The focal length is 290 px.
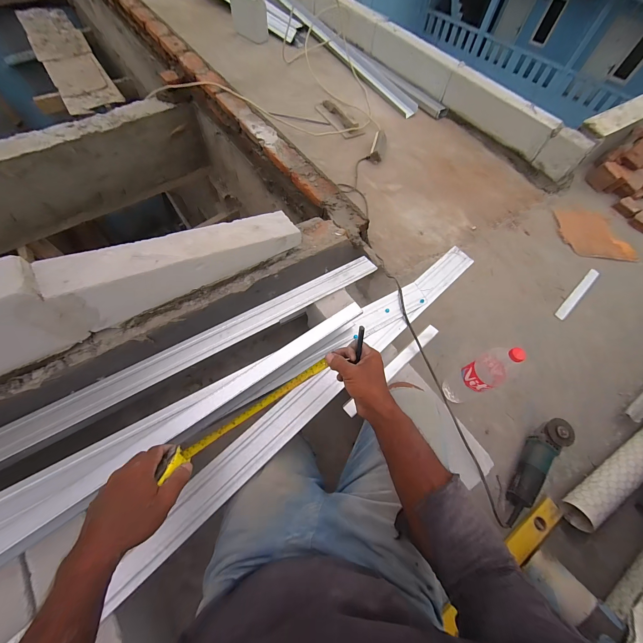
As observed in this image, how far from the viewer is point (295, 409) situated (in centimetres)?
62.1

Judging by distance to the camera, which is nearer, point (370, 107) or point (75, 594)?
point (75, 594)

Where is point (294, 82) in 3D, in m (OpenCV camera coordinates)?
(-0.147, -1.327, 1.601)

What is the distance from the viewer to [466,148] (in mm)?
1453

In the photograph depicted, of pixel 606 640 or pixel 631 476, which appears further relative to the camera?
pixel 631 476

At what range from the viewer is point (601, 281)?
1099 mm

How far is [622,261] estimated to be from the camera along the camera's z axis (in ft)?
3.801

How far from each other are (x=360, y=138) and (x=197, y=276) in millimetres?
1167

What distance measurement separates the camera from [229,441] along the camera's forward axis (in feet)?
1.925

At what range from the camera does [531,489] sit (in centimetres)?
73.3

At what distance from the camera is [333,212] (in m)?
0.994

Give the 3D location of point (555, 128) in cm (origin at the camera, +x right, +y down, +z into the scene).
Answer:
(99.8, -82.2, 123.3)

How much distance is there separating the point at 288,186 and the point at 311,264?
1.342ft

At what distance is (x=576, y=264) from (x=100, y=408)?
162.6 centimetres

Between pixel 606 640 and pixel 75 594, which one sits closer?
pixel 75 594

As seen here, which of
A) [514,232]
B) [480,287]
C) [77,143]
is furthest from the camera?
[77,143]

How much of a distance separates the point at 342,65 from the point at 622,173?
4.971 feet

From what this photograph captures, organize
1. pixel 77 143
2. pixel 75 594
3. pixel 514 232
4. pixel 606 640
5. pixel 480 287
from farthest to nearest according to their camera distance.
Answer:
1. pixel 77 143
2. pixel 514 232
3. pixel 480 287
4. pixel 606 640
5. pixel 75 594

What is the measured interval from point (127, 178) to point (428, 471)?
6.557ft

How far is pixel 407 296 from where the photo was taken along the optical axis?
77.9cm

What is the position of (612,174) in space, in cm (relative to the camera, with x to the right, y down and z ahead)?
(128.9, -64.9, 127.9)

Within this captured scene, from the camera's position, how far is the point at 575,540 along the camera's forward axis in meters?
0.714

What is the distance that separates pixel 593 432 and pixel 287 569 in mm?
978
